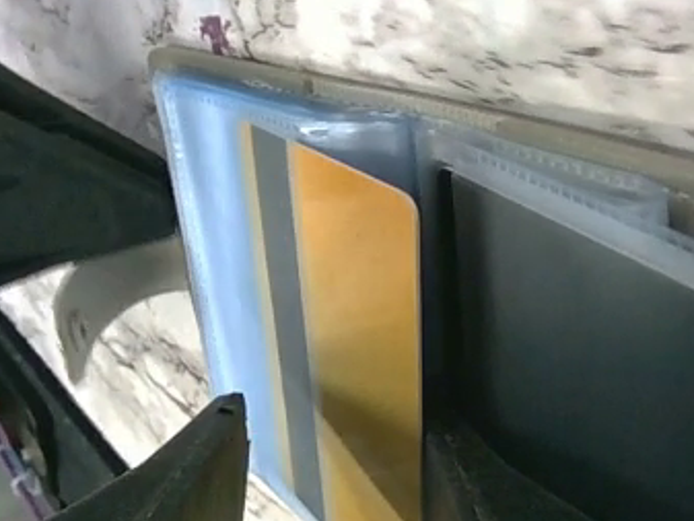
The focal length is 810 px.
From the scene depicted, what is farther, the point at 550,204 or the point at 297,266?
the point at 297,266

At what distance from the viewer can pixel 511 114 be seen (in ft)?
0.374

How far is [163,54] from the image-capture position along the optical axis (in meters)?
0.187

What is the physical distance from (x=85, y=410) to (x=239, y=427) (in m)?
0.252

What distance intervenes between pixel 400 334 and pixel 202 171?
0.059 m

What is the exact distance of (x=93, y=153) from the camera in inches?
7.08

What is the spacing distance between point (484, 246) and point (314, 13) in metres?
0.053

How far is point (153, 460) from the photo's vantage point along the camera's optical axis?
10.9 cm

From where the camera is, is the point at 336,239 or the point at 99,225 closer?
the point at 336,239

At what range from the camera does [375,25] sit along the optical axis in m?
0.129

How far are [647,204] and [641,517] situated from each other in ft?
0.145

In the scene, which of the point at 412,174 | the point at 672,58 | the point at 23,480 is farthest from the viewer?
the point at 23,480

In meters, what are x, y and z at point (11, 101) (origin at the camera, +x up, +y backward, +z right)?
(0.035, -0.182, -0.074)

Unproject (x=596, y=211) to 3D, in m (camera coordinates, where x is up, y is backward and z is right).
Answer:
(0.006, -0.100, 0.031)

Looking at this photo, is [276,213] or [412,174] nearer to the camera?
[412,174]

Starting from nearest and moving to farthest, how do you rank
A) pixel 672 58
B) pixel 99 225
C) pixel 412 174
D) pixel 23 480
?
1. pixel 672 58
2. pixel 412 174
3. pixel 99 225
4. pixel 23 480

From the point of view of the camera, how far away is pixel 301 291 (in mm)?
146

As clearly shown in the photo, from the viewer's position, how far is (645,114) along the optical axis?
9.8 centimetres

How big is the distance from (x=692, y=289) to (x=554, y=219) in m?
0.020

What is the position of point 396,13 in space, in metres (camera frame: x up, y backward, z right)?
(0.038, -0.125, 0.008)

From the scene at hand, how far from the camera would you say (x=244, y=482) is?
13.6 cm

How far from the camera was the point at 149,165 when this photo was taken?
0.196 m

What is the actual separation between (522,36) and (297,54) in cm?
5.2
